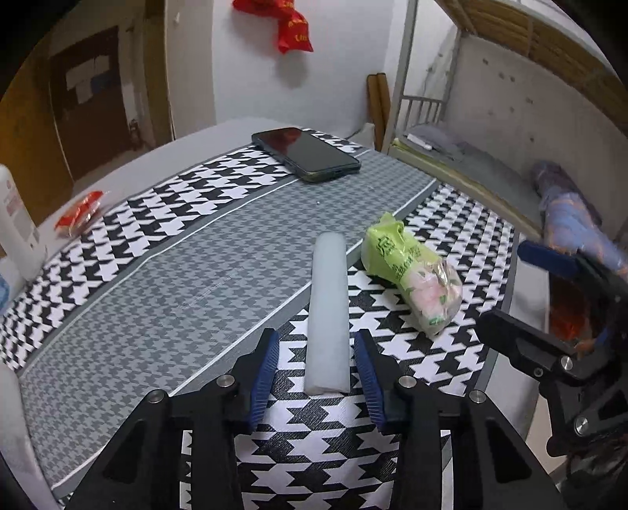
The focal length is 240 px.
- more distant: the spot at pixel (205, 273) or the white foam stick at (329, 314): spot at pixel (205, 273)
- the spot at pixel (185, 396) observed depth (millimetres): 70
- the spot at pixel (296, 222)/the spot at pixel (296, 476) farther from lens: spot at pixel (296, 222)
